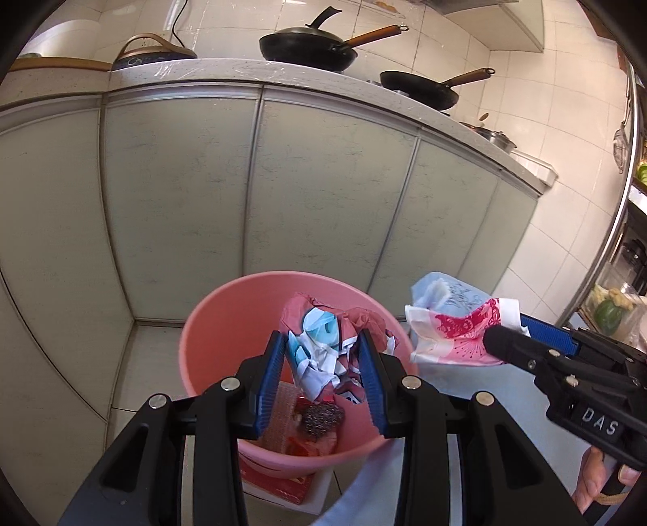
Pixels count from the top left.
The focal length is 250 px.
- lens-to-steel scouring ball near (322, 419) distance: 0.314 m
- the pink bin near (227, 324) z-depth: 0.265 m
- estimated 3D distance, the spot at (131, 209) to the steel scouring ball near (322, 419): 0.607 m
- the spot at (249, 454) depth value: 0.127 m
